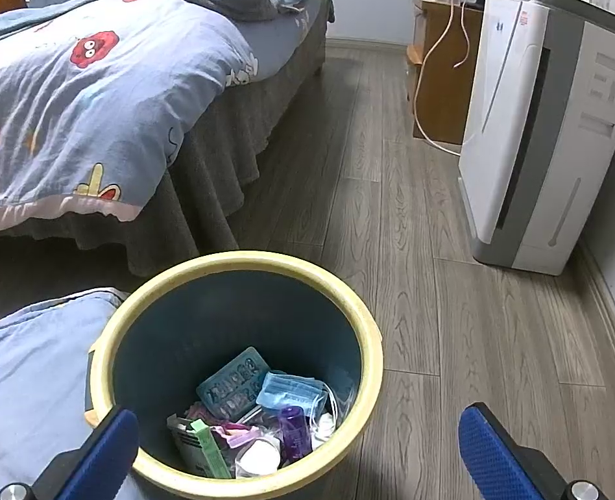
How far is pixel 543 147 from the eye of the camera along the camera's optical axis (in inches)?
25.00

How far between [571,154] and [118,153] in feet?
2.441

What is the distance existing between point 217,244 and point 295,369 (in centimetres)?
24.4

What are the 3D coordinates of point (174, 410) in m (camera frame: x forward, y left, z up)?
(0.449, 0.166, -0.196)

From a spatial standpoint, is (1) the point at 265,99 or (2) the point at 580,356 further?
(1) the point at 265,99

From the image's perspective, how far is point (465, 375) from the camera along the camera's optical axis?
1.998 ft

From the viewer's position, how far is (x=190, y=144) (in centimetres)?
53.4

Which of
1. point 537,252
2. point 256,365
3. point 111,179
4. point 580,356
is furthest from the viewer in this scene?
point 537,252

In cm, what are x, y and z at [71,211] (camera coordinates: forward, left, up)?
(44.7, 30.0, 5.8)

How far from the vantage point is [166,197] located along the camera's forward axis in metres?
0.534

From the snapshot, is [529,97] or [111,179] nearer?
[111,179]

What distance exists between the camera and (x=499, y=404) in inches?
22.16

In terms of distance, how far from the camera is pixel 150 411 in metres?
0.396

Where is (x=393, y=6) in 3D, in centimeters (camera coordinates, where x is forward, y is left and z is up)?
(242.0, -60.8, 175.4)

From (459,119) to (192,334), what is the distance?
46.06 inches

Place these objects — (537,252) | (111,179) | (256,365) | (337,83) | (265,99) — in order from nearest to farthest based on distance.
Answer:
(111,179) → (256,365) → (537,252) → (265,99) → (337,83)

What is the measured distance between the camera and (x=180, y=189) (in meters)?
0.559

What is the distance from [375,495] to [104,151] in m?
0.547

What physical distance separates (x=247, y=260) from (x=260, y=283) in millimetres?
29

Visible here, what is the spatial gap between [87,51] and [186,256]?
356 millimetres

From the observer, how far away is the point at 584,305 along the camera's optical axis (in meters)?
0.725

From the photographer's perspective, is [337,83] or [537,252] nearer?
[537,252]

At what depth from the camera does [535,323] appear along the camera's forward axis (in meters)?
0.695
